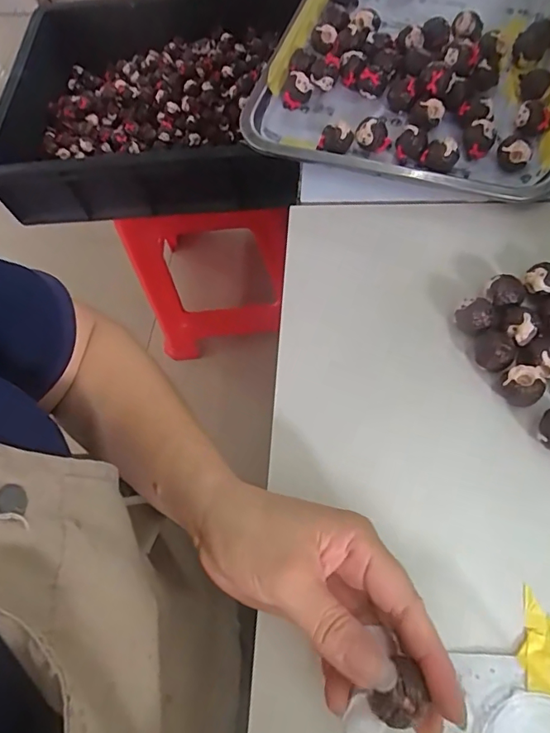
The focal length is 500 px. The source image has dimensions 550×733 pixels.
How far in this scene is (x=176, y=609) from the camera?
30.1cm

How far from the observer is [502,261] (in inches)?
13.58

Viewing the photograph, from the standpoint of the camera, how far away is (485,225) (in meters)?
0.366

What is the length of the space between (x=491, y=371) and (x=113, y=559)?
0.787ft

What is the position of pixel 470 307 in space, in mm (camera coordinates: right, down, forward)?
(127, -39, 317)

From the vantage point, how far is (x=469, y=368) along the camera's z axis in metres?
0.323

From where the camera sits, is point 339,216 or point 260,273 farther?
point 260,273

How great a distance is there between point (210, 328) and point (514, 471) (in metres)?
0.859

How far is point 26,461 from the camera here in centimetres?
22.7

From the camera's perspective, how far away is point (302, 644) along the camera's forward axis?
1.055 ft

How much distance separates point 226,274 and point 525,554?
1236mm

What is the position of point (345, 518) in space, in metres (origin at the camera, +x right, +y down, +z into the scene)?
(0.035, 0.073, 0.250)

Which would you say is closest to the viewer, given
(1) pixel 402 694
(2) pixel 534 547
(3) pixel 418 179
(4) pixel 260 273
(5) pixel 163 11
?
(1) pixel 402 694

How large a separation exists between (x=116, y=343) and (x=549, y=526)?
30.1cm

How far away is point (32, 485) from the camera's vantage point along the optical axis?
0.225 meters

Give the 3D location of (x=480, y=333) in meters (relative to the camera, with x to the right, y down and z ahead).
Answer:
(0.134, -0.022, 0.319)

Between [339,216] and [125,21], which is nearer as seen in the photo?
[339,216]

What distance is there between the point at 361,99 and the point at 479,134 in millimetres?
116

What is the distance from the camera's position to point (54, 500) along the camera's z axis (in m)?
0.232

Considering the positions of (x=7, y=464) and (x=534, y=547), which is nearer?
(x=7, y=464)

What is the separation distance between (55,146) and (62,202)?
136 millimetres

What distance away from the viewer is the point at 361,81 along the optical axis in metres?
0.411

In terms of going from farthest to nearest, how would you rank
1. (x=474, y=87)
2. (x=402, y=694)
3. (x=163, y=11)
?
(x=163, y=11)
(x=474, y=87)
(x=402, y=694)
